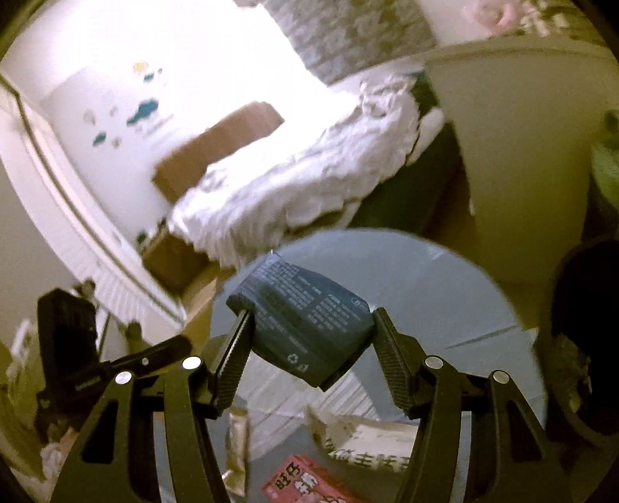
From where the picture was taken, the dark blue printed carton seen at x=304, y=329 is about 0.107 metres away.
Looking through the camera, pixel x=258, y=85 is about 2.342 metres away.
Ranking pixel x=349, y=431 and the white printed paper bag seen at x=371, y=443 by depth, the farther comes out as pixel x=349, y=431.
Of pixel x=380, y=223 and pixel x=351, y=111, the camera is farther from pixel x=351, y=111.
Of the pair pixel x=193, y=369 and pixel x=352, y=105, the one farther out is pixel x=352, y=105.
